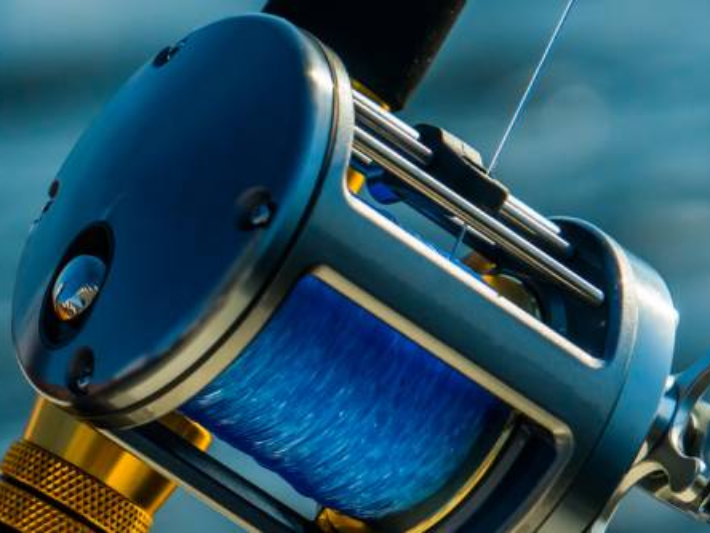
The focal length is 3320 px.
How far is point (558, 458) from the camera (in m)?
0.535
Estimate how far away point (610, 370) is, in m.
0.538
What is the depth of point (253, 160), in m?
0.525
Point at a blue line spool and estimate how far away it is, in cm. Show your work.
Position in the image: (349, 408)
Opposite edges: (224, 370), (486, 450)
Apparent size = √((486 − 224)² + (450 − 370)²) = 274 px
Actual size ≈ 4.5 cm
Depth = focal length × actual size / apparent size = 3320 × 4.5 / 274 = 54.5 cm
